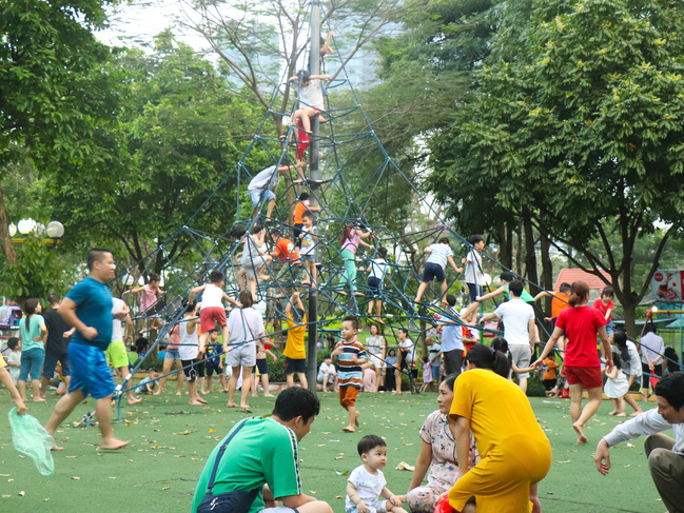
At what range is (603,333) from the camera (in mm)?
8043

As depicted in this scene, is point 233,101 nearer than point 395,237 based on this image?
No

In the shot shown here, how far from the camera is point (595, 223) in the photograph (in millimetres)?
17808

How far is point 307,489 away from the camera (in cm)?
578

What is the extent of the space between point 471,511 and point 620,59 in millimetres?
13807

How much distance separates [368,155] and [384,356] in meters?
6.86

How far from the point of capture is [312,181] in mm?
12373

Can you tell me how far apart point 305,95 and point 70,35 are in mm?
5679

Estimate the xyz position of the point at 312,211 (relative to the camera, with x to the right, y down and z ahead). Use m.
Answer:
(-0.46, -0.70, 12.40)

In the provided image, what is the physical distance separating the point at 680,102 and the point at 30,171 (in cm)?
2398

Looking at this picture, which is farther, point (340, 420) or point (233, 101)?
point (233, 101)

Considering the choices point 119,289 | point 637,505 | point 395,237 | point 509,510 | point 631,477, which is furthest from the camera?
point 119,289

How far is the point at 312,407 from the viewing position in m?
3.75

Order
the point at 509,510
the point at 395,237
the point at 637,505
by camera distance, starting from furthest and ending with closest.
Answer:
the point at 395,237 > the point at 637,505 > the point at 509,510

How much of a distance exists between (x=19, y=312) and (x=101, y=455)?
2067 cm

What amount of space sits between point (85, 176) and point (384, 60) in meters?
10.9

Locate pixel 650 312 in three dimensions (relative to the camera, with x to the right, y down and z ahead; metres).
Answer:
(5.69, 1.03, 14.74)

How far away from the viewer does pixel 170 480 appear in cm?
601

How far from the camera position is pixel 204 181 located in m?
24.3

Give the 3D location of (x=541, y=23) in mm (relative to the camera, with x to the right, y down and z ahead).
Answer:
(4392, -5136, 17630)

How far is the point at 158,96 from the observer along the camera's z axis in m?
26.2

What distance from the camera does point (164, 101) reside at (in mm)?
23523

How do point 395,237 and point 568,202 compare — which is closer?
point 395,237
